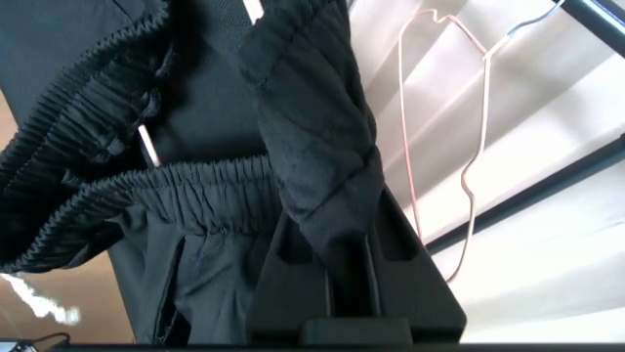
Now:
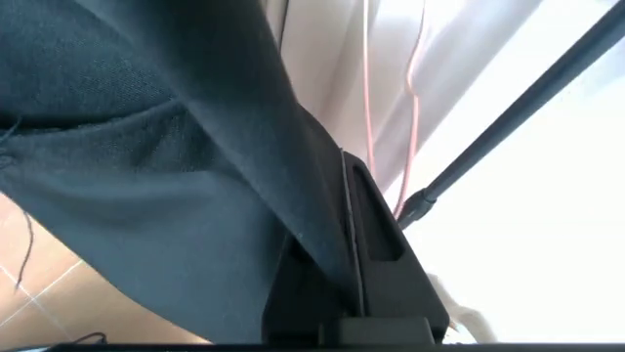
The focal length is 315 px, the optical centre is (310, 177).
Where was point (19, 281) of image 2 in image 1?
out of view
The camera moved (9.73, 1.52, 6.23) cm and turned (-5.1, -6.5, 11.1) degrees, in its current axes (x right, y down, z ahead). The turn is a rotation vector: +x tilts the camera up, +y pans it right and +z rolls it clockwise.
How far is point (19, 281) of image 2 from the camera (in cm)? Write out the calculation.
In image 1: out of view, so can't triangulate
Depth by eye ≈ 99.5 cm
